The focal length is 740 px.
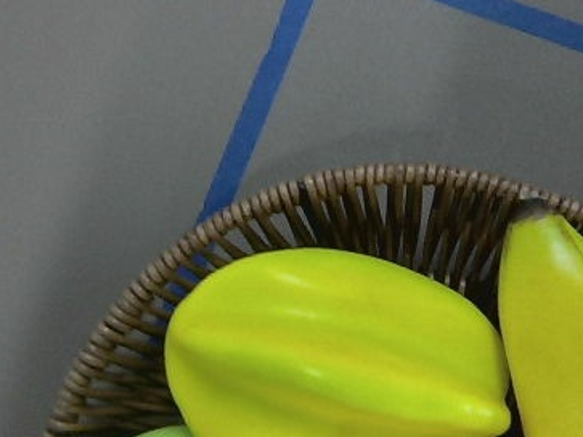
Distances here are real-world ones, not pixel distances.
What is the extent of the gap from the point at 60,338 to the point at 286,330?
11.6cm

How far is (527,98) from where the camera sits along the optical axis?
0.270 metres

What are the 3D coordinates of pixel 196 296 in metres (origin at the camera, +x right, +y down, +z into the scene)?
(-0.028, 0.023, 0.224)

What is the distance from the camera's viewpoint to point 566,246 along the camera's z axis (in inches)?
8.29

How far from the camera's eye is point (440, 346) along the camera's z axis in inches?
8.58

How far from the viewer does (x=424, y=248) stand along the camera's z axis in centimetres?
25.8

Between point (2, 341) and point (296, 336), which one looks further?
point (2, 341)

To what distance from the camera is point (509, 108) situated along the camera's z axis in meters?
0.271

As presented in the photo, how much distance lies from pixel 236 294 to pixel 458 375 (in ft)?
0.223

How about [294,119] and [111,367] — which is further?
[294,119]

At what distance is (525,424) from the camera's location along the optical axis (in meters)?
0.218

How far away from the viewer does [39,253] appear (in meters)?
0.289

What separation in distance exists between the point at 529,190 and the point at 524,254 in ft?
0.077

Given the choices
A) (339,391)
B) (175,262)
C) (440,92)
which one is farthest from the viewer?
(440,92)

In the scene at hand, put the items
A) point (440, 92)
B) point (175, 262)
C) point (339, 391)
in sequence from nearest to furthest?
point (339, 391) < point (175, 262) < point (440, 92)

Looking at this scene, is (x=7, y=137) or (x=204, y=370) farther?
(x=7, y=137)

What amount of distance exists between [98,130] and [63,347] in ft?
0.270

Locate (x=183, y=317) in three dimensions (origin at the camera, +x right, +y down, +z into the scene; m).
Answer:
(-0.031, 0.028, 0.220)

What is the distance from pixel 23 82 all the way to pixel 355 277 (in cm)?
15.5

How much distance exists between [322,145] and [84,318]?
110 mm

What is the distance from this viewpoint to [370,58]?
0.276 meters

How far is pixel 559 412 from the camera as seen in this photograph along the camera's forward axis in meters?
0.209

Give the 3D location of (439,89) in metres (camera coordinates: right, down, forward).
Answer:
(0.056, -0.049, 0.273)
